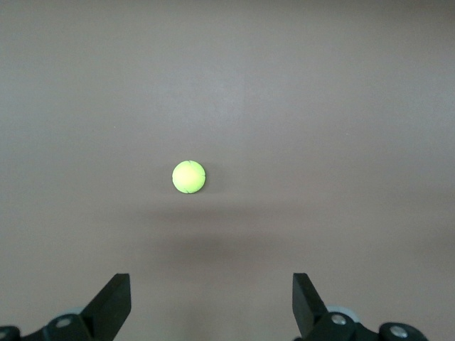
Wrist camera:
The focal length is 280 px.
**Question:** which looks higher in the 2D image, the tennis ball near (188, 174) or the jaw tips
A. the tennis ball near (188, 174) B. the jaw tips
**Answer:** A

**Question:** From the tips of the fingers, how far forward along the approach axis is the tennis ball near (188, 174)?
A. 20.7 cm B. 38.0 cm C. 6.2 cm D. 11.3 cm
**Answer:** B

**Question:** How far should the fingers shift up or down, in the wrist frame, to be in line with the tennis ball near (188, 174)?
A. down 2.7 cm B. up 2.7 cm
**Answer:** B

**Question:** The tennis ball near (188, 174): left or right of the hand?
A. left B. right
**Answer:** A

